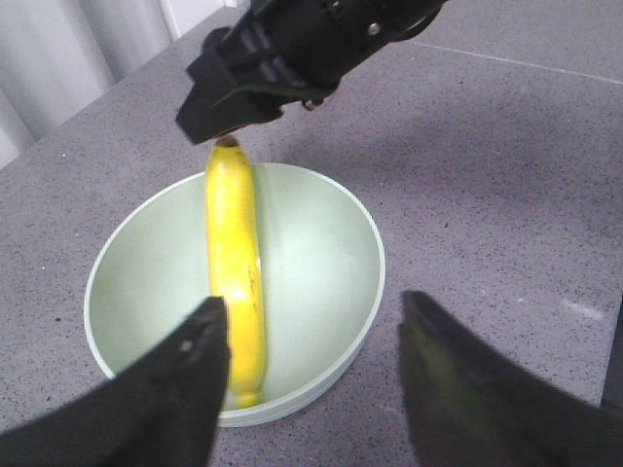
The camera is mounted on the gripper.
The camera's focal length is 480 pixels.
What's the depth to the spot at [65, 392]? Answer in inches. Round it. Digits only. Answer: 14
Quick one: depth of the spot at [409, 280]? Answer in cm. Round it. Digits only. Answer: 40
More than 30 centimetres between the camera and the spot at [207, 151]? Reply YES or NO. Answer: YES
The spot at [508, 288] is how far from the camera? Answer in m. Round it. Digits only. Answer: 0.39
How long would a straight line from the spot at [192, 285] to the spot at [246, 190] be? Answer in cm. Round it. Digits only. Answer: 9
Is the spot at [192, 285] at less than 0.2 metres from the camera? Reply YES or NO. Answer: NO
